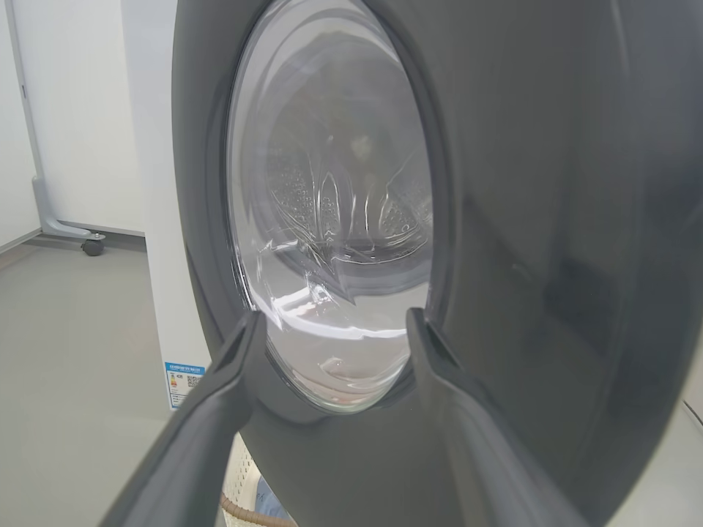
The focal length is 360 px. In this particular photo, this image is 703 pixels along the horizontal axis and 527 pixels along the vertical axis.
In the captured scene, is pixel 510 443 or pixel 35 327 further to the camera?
pixel 35 327

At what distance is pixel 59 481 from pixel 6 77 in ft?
3.350

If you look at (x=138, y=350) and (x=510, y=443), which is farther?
(x=138, y=350)

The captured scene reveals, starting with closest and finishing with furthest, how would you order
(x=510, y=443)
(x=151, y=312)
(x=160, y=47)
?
(x=510, y=443), (x=160, y=47), (x=151, y=312)

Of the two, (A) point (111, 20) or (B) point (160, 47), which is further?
(A) point (111, 20)

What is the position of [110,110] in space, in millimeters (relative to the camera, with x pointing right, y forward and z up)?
(-659, 959, 421)

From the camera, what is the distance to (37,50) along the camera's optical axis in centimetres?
89.7

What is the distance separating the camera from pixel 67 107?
3.132 feet

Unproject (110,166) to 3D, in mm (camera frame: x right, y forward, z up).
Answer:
(-705, 1021, 285)

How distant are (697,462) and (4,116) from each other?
1819 mm

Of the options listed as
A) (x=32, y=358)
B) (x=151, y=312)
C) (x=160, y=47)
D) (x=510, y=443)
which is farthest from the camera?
(x=151, y=312)

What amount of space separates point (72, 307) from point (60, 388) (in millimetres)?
292

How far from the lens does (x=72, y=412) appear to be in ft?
1.923

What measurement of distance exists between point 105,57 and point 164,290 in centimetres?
79.6

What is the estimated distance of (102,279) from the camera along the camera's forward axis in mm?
977

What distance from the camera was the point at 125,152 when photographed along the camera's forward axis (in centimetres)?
100.3

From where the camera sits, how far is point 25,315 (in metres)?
0.787

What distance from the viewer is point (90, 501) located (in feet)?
1.529

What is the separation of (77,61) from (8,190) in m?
0.402

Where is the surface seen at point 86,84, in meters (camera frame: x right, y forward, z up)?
(-0.710, 0.932, 0.485)

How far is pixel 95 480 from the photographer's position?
1.614ft

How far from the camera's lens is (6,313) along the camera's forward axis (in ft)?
2.559

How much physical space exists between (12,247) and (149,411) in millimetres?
762
